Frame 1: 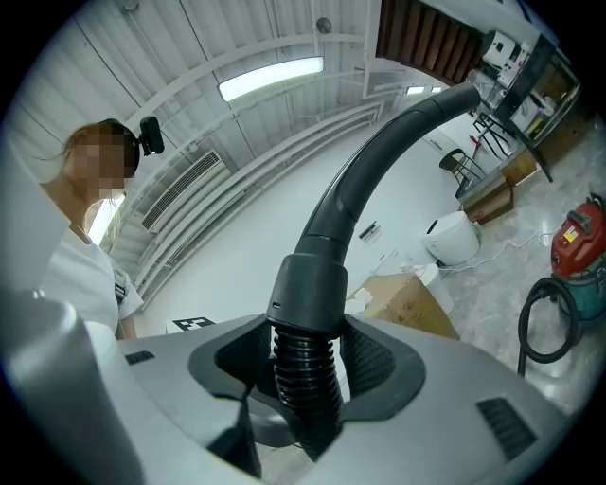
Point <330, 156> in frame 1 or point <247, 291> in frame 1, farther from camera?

Probably point <330, 156> in frame 1.

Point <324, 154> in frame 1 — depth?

Its depth is about 2.14 meters.

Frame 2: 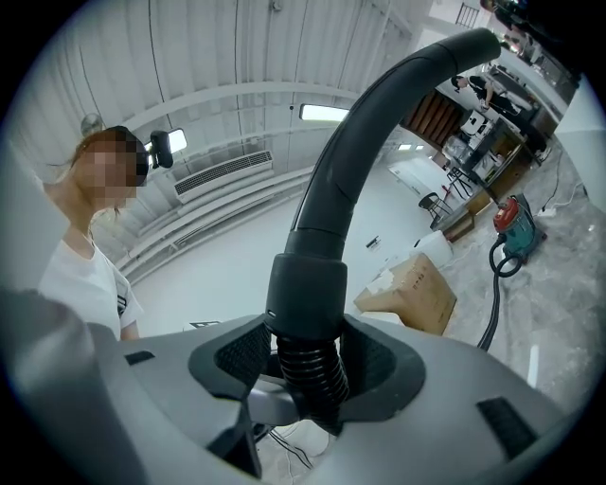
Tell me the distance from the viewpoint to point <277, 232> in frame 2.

Its depth is about 2.10 meters.

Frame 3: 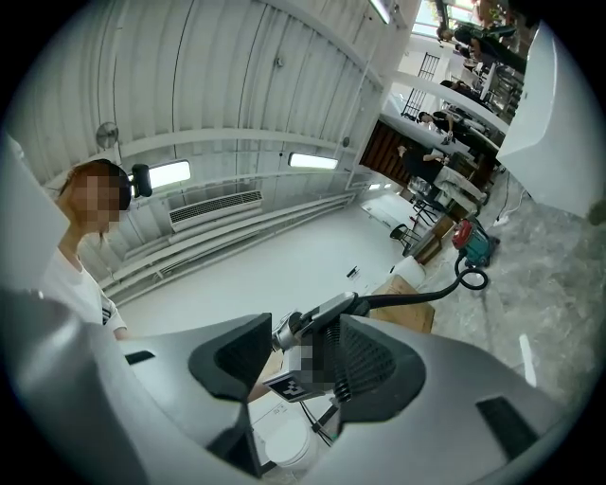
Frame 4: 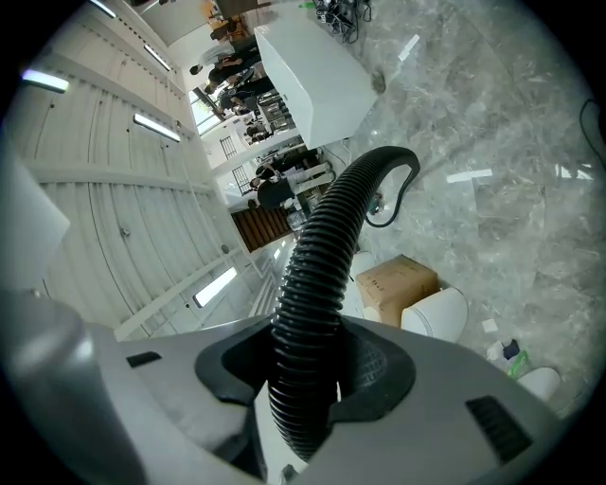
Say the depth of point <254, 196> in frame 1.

Approximately 1.92 meters.

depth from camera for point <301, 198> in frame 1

About 1.95 meters.

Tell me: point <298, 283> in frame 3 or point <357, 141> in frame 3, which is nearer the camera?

Point <298, 283> in frame 3, I think.

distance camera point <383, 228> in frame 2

Approximately 2.44 meters.

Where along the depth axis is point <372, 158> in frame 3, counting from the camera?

It's about 3.43 meters away.

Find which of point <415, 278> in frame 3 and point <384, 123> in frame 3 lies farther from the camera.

That would be point <384, 123> in frame 3.

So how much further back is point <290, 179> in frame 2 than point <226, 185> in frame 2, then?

My estimate is 0.56 meters.

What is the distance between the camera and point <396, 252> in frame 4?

Point <396, 252> in frame 4 sits about 1.66 meters away.

